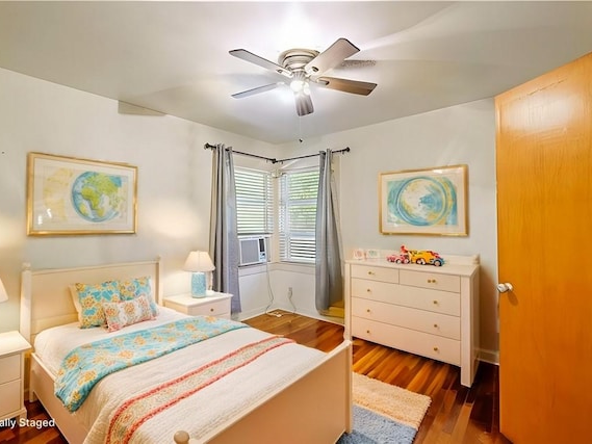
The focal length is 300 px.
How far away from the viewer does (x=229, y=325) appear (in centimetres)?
232

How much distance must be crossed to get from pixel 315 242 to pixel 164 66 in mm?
2671

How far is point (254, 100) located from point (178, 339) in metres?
2.24

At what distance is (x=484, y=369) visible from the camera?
111 inches

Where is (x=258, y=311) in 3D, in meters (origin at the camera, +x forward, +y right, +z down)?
(4.38, -0.55, 1.32)

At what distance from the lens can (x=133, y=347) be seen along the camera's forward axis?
1.91 m

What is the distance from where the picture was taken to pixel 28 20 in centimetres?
173

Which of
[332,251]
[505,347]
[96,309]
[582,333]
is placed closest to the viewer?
[582,333]

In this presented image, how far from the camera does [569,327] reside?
155 cm

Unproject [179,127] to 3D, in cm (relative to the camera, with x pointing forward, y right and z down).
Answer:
(341, -134, -109)

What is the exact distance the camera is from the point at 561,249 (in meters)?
1.58

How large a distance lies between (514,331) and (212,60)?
2715 millimetres

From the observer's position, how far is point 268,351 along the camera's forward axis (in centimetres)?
189

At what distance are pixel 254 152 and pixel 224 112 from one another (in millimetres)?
1128

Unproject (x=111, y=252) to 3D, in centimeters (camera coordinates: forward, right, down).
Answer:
(287, -179, 29)

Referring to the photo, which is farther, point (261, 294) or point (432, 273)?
point (261, 294)

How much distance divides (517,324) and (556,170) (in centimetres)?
92

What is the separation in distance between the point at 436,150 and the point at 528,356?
7.20ft

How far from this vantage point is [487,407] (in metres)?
2.23

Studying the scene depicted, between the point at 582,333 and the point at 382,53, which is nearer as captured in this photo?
the point at 582,333

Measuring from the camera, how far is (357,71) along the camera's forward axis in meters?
2.36

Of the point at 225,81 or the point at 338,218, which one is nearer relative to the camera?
the point at 225,81

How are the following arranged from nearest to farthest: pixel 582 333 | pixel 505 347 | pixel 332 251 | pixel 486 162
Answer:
pixel 582 333
pixel 505 347
pixel 486 162
pixel 332 251
